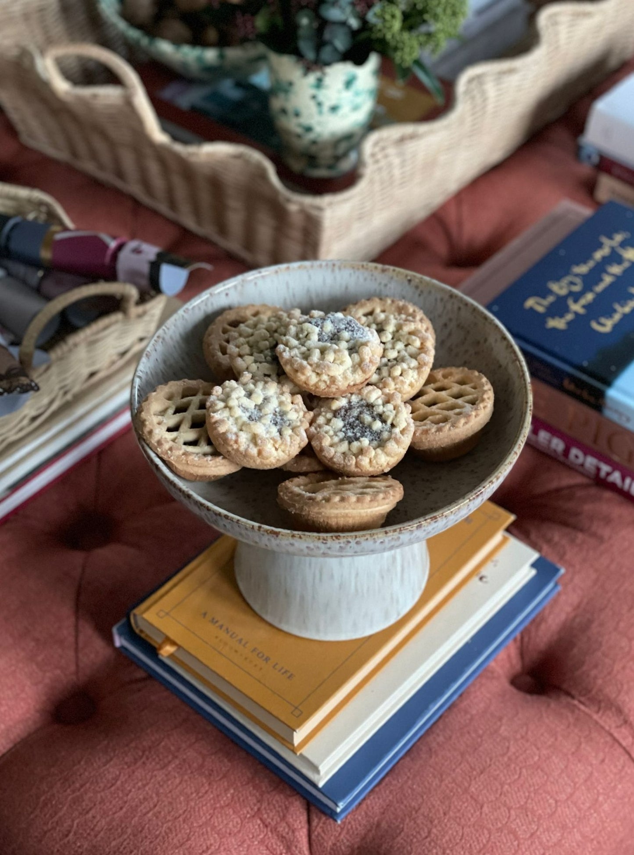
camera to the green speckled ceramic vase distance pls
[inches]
40.7
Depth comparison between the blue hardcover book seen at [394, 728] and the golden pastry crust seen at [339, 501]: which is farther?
blue hardcover book
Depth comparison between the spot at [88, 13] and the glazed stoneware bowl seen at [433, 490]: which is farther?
spot at [88, 13]
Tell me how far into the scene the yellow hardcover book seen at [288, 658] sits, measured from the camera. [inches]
30.0
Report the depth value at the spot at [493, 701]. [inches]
31.8
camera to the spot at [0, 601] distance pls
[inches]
33.1
